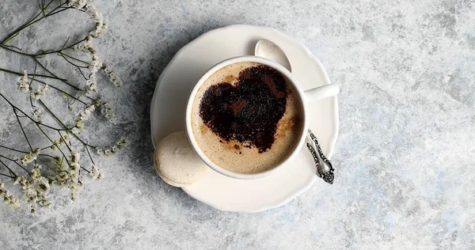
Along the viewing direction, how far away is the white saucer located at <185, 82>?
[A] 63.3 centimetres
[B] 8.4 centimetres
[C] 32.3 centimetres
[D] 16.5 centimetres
[A]

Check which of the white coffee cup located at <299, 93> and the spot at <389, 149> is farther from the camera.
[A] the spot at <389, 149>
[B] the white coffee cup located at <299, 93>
[A]

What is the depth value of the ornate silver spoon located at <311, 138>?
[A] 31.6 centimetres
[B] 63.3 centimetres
[B]

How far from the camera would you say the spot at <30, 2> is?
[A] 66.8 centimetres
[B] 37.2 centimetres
[A]

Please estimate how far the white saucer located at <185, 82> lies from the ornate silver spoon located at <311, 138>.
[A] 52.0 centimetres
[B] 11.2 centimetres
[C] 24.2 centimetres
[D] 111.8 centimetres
[B]

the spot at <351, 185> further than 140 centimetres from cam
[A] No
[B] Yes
[A]

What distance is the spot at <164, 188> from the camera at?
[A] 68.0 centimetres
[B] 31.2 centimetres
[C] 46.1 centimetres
[A]

